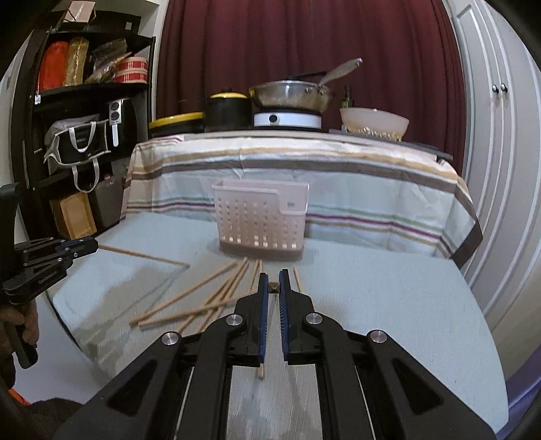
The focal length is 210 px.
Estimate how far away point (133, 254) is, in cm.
40.9
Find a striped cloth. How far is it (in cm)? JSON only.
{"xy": [380, 194], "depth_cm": 47.9}
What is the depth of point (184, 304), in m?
0.299
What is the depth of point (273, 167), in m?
0.547
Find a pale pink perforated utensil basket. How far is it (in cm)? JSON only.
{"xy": [260, 216], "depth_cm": 38.5}
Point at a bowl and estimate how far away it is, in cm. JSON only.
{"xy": [365, 121], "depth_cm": 48.9}
